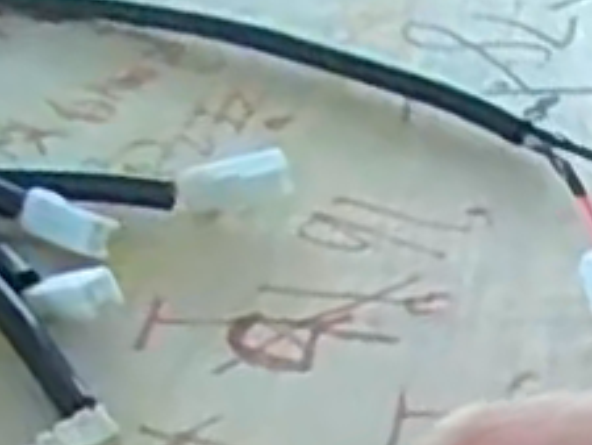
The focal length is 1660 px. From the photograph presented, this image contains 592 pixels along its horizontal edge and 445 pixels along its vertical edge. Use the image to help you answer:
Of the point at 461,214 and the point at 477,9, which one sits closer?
the point at 461,214

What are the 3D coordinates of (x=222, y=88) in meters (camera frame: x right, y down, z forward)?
(-0.022, -0.041, 0.512)

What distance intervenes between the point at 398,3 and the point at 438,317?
0.175 metres

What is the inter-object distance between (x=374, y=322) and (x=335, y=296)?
1.7cm

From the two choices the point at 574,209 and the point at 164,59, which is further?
the point at 164,59

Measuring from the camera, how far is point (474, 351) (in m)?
0.379

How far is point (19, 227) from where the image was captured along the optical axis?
1.444ft

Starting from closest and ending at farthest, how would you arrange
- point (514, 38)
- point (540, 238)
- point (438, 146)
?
1. point (540, 238)
2. point (438, 146)
3. point (514, 38)

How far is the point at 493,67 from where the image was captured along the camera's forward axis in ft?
1.639

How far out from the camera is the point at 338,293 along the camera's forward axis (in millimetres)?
407

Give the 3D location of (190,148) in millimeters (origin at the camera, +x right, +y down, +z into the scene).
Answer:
(-30, -21, 484)

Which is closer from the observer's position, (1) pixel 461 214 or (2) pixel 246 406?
(2) pixel 246 406

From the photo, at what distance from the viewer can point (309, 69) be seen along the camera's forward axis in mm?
512

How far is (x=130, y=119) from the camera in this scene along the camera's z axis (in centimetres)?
50.4

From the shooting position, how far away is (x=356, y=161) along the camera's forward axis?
1.512 feet

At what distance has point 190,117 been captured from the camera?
496 mm

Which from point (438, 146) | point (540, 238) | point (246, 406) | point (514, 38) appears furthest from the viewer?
point (514, 38)

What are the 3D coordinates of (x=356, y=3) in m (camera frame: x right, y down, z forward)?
(0.020, -0.071, 0.546)

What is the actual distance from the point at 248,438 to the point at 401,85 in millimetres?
156

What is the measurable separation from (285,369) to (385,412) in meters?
0.031

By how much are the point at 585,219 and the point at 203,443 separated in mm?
113

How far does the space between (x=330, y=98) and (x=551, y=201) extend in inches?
3.88

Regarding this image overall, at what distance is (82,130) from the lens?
500 mm
